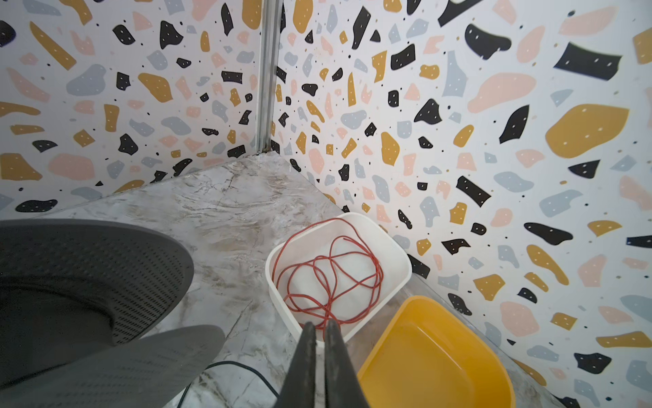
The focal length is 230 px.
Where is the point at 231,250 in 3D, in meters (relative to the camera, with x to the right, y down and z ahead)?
(-0.163, 0.083, 0.418)

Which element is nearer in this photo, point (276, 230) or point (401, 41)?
point (401, 41)

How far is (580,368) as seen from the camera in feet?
1.166

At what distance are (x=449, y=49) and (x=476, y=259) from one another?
1.074 feet

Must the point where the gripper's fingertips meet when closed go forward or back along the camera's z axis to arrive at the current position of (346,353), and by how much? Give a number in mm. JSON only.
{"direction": "back", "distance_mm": 20}

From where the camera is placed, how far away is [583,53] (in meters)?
0.260

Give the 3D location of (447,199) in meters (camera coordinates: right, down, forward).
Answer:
(0.227, -0.004, 0.410)

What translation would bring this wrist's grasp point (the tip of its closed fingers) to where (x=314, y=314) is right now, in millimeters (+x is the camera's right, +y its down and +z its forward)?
(-8, 113, 259)

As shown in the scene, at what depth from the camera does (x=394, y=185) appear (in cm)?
47.0

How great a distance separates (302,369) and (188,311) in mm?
338

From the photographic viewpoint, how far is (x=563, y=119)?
0.937 feet

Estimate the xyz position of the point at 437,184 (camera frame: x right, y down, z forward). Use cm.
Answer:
(21.1, -2.9, 41.4)

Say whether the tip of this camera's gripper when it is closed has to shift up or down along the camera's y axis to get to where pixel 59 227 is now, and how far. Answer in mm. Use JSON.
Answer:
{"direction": "up", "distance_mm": 39}

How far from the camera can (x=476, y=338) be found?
33.6 centimetres

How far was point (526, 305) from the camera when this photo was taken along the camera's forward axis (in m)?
0.380

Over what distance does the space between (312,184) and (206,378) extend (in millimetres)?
431

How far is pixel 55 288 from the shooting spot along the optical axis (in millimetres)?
125

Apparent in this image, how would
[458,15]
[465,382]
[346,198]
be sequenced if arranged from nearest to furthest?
[458,15] → [465,382] → [346,198]

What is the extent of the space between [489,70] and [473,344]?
368mm

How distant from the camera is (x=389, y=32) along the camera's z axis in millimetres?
383

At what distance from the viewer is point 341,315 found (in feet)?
1.237

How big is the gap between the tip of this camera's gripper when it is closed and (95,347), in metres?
0.135

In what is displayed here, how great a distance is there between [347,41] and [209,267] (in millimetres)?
458

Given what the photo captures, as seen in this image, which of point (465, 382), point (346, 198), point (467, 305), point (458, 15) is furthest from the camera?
point (346, 198)

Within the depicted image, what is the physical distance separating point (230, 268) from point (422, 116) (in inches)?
16.09

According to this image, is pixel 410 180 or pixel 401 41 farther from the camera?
pixel 410 180

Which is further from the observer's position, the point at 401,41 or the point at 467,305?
the point at 467,305
